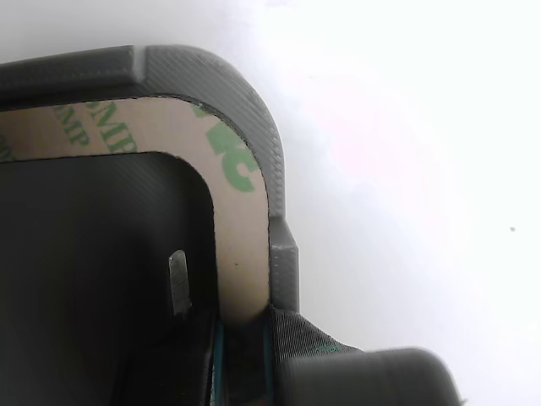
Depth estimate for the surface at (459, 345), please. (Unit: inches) About 8.9 in.
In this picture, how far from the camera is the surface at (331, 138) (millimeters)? About 194 mm.
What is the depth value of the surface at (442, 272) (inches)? About 8.4 in.
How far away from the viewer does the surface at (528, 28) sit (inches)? About 7.5 in.
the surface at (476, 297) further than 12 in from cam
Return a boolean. False
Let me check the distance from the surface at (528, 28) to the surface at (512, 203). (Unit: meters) About 0.069 m.
